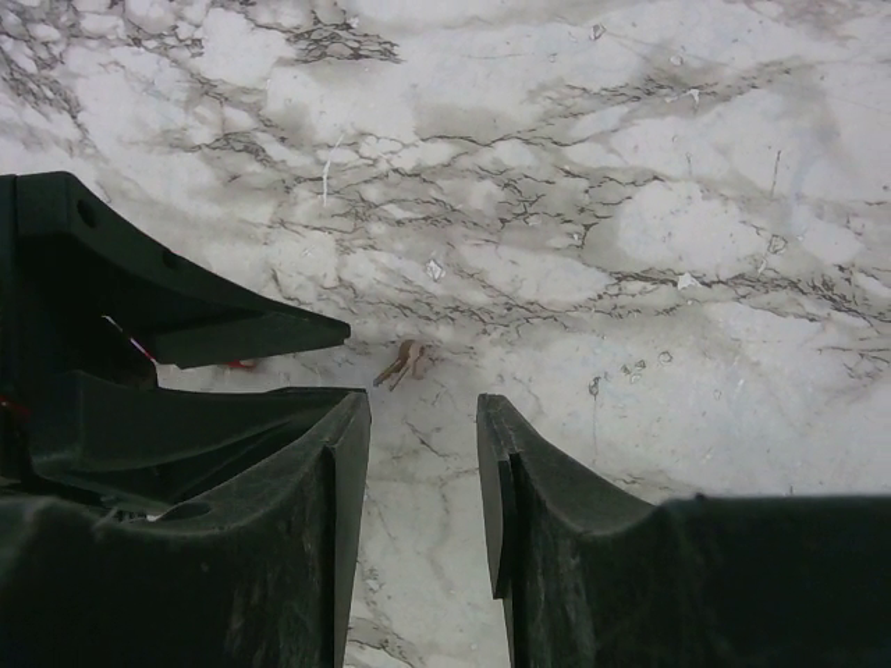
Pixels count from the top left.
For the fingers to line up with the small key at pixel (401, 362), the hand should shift 1.6 cm to the left.
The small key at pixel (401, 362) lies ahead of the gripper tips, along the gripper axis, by 9.1 cm.
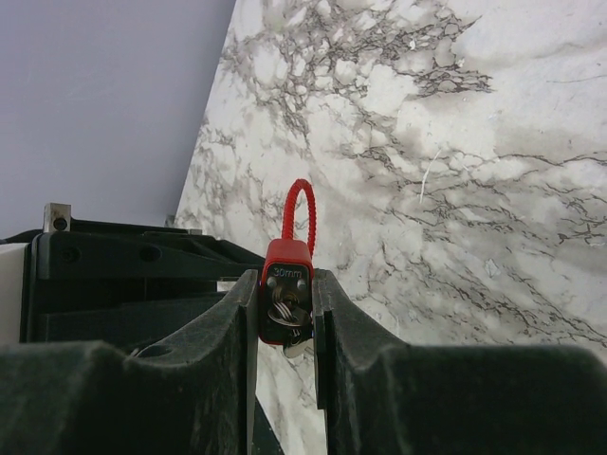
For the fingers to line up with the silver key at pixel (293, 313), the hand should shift 0.2 cm to the right.
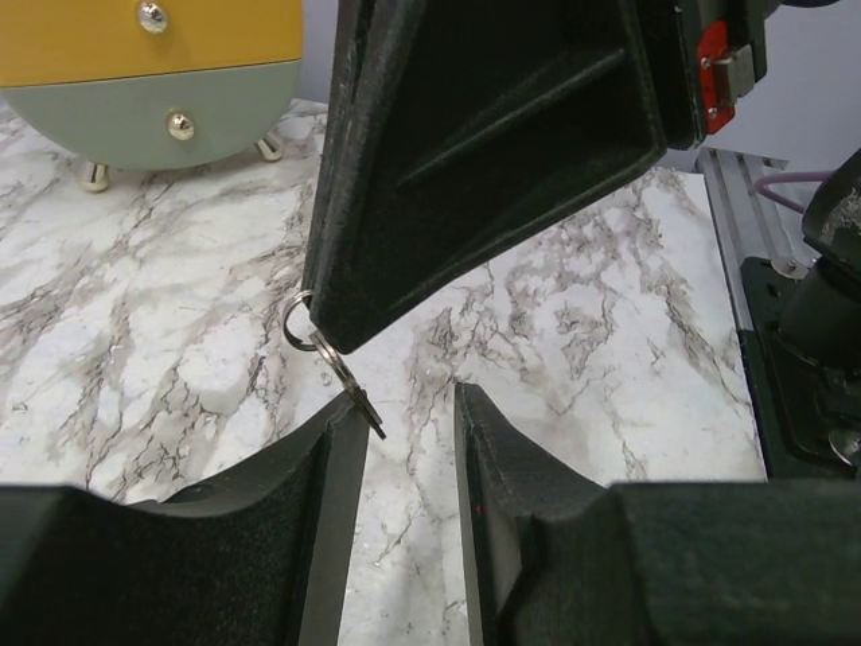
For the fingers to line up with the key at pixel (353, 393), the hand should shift 1.3 cm to the left.
